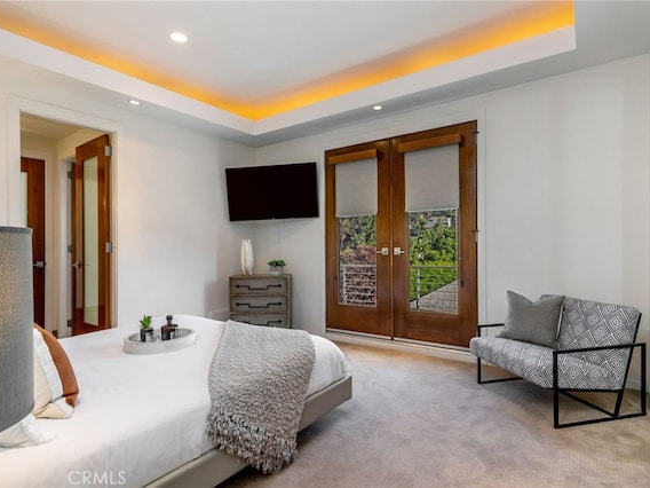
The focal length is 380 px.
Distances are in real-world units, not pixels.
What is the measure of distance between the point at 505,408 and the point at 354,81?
343cm

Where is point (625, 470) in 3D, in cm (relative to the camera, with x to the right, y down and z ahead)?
(153, 115, 193)

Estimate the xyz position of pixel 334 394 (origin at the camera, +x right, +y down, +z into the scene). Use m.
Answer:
(0.06, 0.97, 2.41)

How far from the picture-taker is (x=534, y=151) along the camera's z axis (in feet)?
11.3

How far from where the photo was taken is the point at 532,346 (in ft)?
9.42

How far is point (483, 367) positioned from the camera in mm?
3630

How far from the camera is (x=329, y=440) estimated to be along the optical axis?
87.5 inches

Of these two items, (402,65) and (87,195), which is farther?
(87,195)

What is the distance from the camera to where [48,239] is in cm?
495

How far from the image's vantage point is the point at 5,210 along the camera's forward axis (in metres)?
3.18

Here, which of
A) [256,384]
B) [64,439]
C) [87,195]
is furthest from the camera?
[87,195]

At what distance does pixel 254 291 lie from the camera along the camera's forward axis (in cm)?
475

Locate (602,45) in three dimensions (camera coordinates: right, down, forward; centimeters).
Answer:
(208, -149, 284)

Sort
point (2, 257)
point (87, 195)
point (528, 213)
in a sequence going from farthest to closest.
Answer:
point (87, 195), point (528, 213), point (2, 257)

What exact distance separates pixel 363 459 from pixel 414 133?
129 inches

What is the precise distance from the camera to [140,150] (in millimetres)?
4161

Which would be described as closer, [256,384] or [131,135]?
[256,384]

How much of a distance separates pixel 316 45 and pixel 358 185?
5.57ft

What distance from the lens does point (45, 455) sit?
1.20 meters

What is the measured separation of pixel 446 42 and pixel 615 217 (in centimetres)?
204

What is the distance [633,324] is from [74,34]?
4763 millimetres

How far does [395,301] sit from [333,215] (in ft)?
4.36

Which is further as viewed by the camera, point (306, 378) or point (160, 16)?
point (160, 16)
